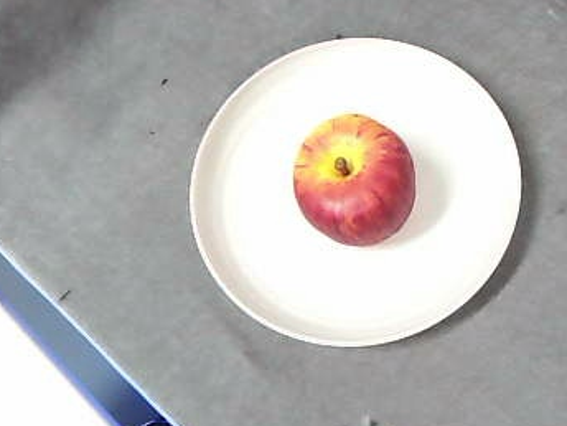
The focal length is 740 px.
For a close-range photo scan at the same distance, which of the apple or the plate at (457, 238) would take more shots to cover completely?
the plate
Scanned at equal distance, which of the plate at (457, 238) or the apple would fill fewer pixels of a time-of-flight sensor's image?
the apple
